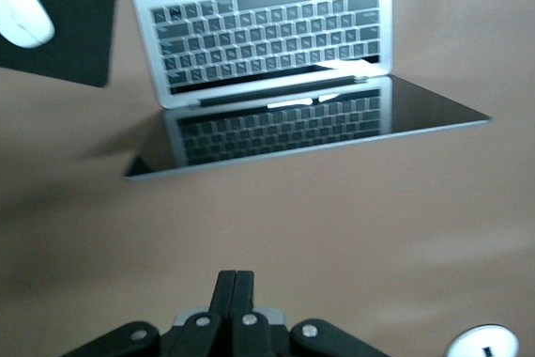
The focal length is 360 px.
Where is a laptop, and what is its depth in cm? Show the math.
Pixel: (261, 16)
Endpoints: (145, 44), (390, 44)
Apparent size = 390 - 145 = 245 px
Actual size ≈ 30.5 cm
Depth = focal length · actual size / apparent size = 360 · 30.5 / 245 = 44.8 cm
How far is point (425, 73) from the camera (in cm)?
48.6
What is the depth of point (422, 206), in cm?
56.6
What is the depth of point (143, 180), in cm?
50.5
